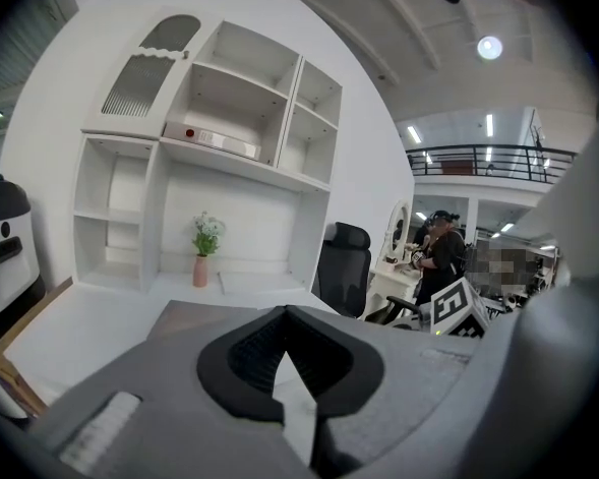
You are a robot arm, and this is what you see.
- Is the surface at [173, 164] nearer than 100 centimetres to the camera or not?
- yes
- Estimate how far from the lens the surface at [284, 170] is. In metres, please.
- The camera is 0.560 metres from the surface at [284, 170].
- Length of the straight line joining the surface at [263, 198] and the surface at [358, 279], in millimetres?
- About 934 millimetres, straight-line.
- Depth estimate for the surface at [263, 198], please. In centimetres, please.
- Depth: 79.0 centimetres.
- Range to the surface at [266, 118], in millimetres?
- About 635 millimetres.
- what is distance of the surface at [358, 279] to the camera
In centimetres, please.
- It's roughly 117.5 centimetres from the lens.
